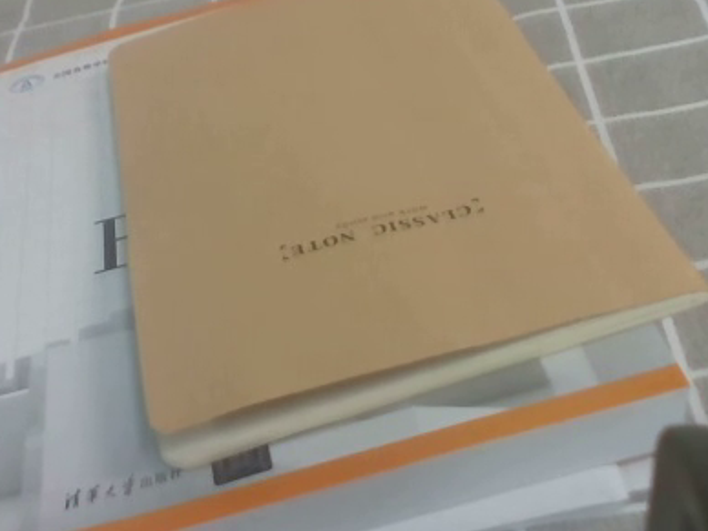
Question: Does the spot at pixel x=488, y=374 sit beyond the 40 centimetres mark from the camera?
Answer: nope

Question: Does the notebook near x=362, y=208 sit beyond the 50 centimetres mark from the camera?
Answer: nope

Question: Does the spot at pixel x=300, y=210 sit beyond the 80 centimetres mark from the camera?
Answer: nope

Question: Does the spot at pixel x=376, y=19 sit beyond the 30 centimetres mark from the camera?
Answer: yep

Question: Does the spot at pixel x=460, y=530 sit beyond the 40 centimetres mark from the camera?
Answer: nope

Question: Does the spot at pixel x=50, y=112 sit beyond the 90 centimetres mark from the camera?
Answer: nope

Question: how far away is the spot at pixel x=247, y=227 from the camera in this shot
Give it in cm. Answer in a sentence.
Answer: Looking through the camera, the spot at pixel x=247, y=227 is about 34.1 centimetres away.

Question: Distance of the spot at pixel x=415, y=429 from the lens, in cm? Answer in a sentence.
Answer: In this image, the depth of the spot at pixel x=415, y=429 is roughly 27.7 centimetres.

